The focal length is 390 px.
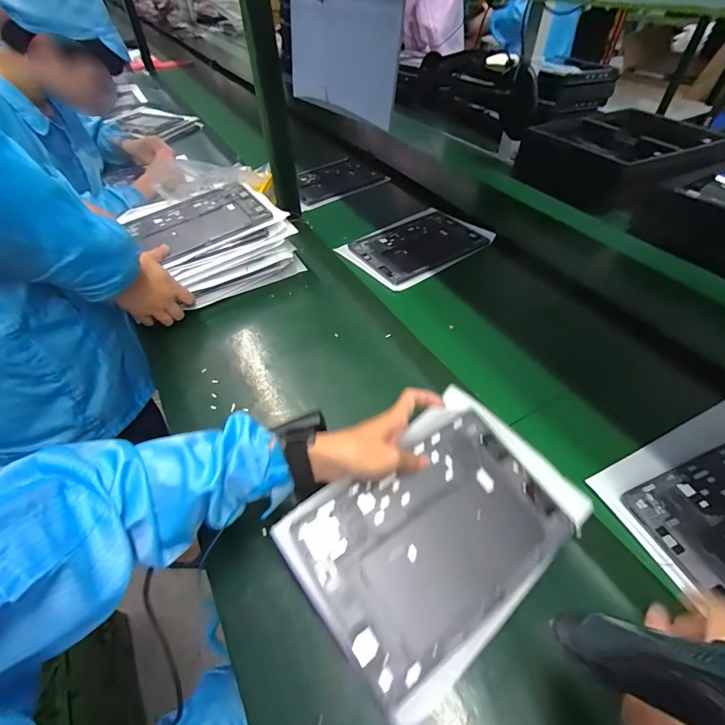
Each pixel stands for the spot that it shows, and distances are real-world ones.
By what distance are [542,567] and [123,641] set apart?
1.096 metres

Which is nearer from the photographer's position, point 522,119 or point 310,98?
point 522,119

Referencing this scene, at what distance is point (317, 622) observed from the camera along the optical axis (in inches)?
14.83

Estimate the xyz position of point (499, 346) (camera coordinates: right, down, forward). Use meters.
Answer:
(0.216, -0.025, 0.611)

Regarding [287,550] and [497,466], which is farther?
[497,466]

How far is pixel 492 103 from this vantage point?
1263 mm

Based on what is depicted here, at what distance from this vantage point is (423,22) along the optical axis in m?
1.713

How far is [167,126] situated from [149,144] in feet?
1.549

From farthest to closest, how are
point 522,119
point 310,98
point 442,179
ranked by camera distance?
1. point 442,179
2. point 310,98
3. point 522,119

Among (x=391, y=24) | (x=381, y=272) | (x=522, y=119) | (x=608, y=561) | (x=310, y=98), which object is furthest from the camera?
(x=310, y=98)

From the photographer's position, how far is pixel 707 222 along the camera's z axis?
2.432ft

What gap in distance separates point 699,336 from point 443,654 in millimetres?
790

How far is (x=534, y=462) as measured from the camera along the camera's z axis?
17.72 inches

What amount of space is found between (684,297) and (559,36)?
1691 mm

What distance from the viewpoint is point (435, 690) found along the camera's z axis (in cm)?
32.1

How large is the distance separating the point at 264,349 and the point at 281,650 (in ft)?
1.322

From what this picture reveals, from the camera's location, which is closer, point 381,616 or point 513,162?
point 381,616

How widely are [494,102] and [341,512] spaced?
1.396m

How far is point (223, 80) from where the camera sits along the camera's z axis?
2.209 m

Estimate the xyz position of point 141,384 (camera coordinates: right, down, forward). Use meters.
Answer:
(-0.382, 0.038, 0.668)

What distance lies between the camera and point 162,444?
377 mm

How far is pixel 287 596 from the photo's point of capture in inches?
15.41

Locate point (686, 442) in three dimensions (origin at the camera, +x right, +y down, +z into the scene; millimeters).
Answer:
(408, 101, 487)
